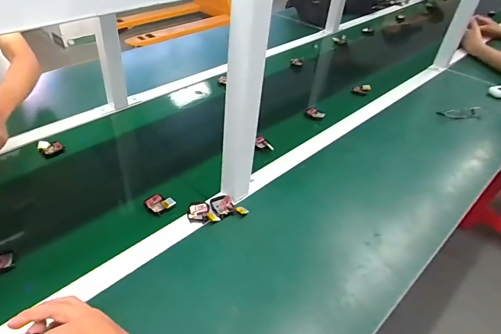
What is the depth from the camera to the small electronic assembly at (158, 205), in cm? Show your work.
Edges: (148, 210), (171, 197)
Actual span parallel to the image plane ≈ 4.9 cm
Span in the image = sqrt((171 - 148)^2 + (210 - 197)^2) = 26 px
Focal length ≈ 350 px
Depth = focal length * actual span / span in the image = 350 * 4.9 / 26 = 66.0 cm
